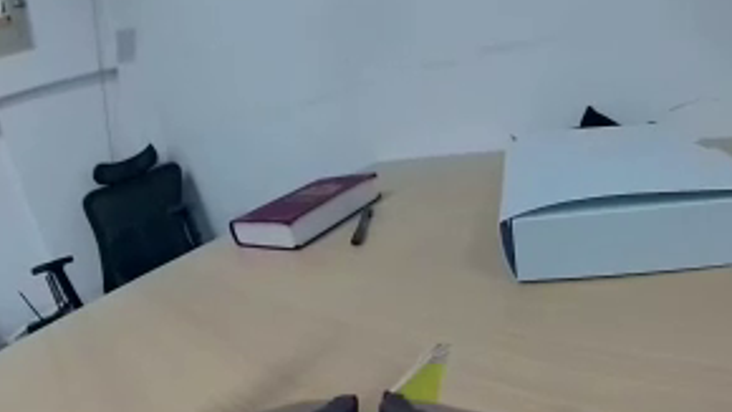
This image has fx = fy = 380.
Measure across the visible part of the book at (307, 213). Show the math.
Real size ≈ 24.7 cm
Endpoints: (242, 245), (376, 180)
Apparent size = √((376 − 242)² + (245 − 180)²) = 149 px
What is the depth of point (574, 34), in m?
0.618
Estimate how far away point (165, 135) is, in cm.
183.6
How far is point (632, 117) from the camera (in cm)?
61.2
